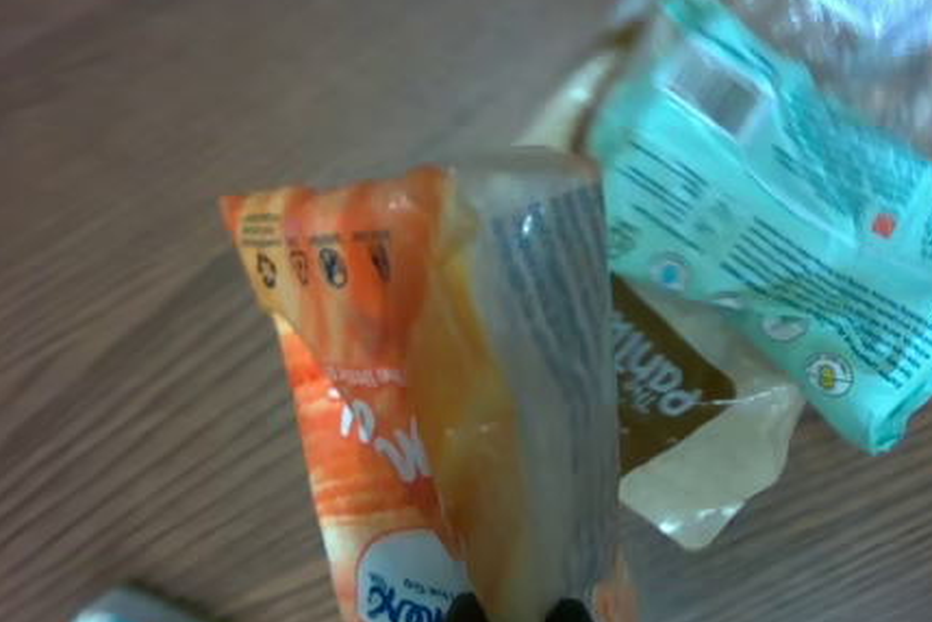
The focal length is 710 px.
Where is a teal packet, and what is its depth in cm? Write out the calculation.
Location: (785, 216)
Endpoints: (737, 326), (869, 126)
Span in the image = √((869 − 737)² + (326 − 126)²) = 240 px
Real span ≈ 6.2 cm
Distance = focal length × real span ÷ span in the image = 710 × 6.2 ÷ 240 = 18.3 cm
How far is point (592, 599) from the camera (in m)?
0.101
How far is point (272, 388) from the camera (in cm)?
26.6
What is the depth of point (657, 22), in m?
0.202
